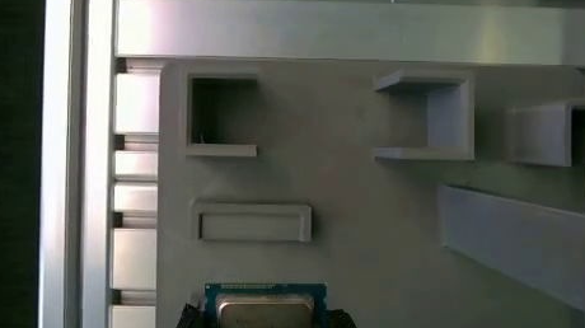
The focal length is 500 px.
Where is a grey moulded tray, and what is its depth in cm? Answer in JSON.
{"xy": [430, 101], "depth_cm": 25.0}
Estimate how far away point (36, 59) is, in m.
1.112
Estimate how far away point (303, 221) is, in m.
0.241
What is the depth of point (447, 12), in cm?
26.0
